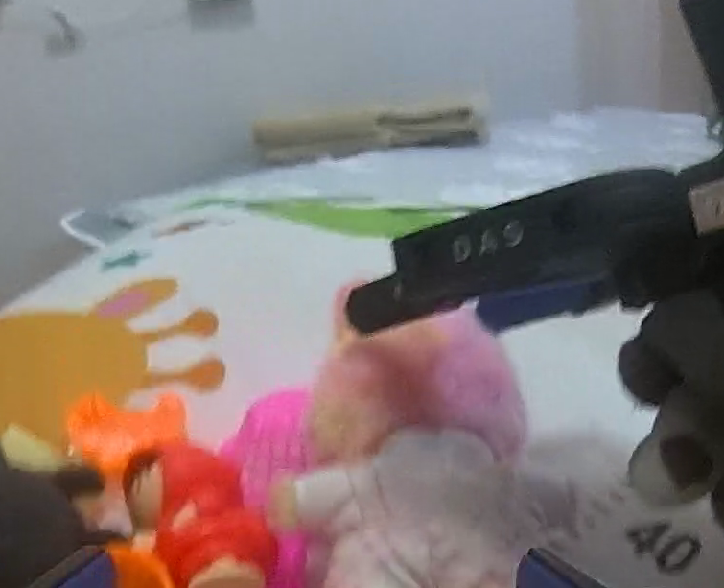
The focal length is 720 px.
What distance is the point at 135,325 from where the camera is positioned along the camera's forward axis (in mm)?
442

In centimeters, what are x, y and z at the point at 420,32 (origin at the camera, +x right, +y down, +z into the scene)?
(12.8, -55.9, 145.7)

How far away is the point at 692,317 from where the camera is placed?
193mm

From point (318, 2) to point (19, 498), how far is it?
49.74 inches

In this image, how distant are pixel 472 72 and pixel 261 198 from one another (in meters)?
0.86

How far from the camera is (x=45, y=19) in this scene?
3.376ft

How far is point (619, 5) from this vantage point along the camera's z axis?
71.19 inches

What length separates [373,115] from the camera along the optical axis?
3.832 ft

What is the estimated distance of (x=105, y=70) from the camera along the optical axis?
1.11m

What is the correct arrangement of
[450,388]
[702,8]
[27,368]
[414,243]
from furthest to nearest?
[27,368]
[450,388]
[414,243]
[702,8]

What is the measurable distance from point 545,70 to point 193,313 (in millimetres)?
1478

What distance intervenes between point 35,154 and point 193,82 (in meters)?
0.30

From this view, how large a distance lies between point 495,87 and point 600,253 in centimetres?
151.9

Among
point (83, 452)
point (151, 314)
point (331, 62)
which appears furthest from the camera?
point (331, 62)

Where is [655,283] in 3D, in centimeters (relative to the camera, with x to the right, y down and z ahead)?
(8.5, -0.5, 19.6)

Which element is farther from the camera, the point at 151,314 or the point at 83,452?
the point at 151,314

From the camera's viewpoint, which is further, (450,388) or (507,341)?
(507,341)

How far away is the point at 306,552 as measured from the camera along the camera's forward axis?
9.07 inches

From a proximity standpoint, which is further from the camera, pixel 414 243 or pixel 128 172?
pixel 128 172

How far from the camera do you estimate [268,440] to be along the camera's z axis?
30.3 cm

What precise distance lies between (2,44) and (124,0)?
218 millimetres

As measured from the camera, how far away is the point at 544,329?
43.2 centimetres

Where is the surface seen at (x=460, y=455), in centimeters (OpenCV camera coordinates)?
(3.4, 5.5, 24.1)
